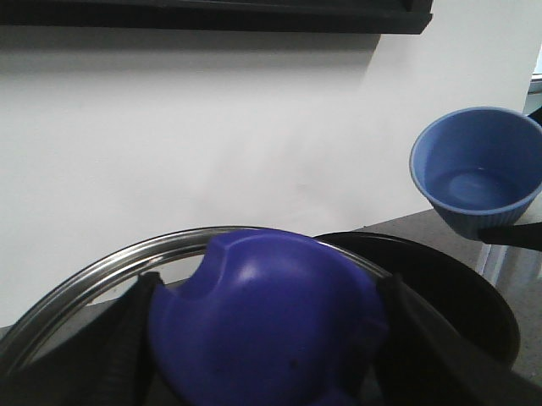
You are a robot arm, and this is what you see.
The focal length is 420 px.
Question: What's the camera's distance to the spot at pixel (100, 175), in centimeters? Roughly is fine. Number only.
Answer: 43

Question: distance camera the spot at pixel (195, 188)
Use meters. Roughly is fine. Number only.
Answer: 0.49

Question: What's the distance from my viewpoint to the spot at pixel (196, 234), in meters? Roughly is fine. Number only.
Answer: 0.20

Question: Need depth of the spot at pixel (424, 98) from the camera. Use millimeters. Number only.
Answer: 630

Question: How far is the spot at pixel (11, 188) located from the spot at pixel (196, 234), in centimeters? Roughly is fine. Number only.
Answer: 29

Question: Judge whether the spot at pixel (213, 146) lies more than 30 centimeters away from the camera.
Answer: Yes.

